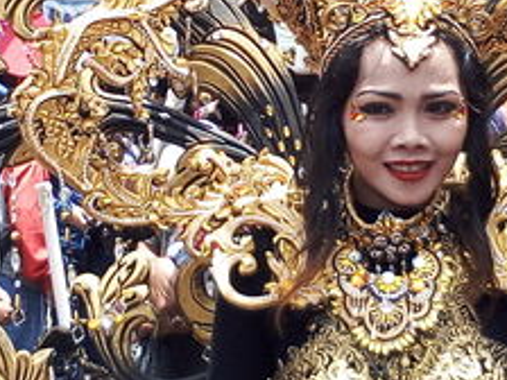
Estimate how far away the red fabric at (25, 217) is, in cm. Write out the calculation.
Edge pixels: (30, 159), (29, 283)
Real span ≈ 36.7 cm
Apparent span = √((30 − 29)² + (283 − 159)²) = 124 px
Focal length ≈ 1670 px
Depth = focal length × real span / apparent span = 1670 × 36.7 / 124 = 494.3 cm
